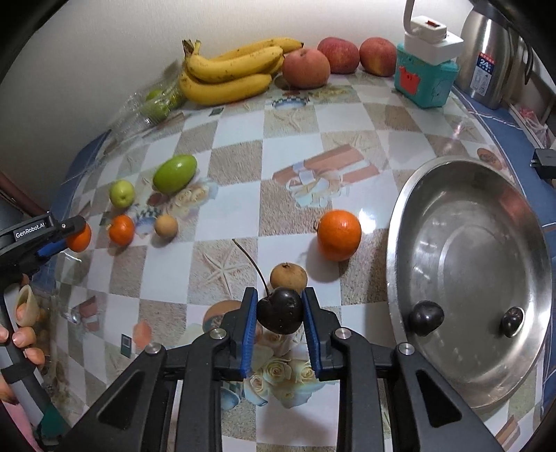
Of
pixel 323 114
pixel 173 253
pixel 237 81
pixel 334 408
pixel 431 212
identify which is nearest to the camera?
pixel 334 408

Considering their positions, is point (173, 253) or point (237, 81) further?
point (237, 81)

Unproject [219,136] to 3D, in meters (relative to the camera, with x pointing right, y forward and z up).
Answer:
(-0.075, 0.248, 0.133)

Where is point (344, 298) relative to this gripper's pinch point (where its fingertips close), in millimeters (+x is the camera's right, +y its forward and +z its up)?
(50, 23, -9)

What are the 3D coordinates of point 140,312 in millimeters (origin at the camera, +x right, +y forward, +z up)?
(-143, 180, -77)

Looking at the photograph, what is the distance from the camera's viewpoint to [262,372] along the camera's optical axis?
0.141 meters

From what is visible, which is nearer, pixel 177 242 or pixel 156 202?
pixel 177 242

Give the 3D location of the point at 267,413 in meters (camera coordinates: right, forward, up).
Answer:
(-0.008, 0.126, -0.138)

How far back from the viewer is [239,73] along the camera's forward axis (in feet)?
0.803

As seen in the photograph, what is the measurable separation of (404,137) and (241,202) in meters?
0.200

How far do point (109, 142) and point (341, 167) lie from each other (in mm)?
526

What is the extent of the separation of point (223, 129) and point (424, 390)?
1.020ft

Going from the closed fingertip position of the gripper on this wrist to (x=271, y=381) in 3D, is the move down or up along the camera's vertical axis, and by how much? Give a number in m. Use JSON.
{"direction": "down", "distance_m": 0.073}

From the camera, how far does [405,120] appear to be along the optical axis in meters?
0.204

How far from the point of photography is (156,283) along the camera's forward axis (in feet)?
0.620

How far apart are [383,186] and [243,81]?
0.250 meters

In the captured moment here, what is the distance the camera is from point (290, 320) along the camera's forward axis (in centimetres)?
10.3

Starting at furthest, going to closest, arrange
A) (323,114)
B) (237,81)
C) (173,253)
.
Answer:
(237,81) > (323,114) > (173,253)

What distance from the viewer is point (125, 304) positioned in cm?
18.8

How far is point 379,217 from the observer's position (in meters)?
0.169

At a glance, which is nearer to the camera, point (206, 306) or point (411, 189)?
point (411, 189)

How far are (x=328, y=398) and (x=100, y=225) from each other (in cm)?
36.8

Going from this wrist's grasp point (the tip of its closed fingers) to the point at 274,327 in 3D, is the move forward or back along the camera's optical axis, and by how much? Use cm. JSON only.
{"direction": "back", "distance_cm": 2.3}

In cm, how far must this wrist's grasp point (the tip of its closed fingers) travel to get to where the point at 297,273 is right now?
2.5

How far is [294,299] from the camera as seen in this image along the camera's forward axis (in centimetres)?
10.6

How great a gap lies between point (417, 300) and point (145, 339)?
252 millimetres

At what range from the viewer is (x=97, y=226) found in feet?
0.819
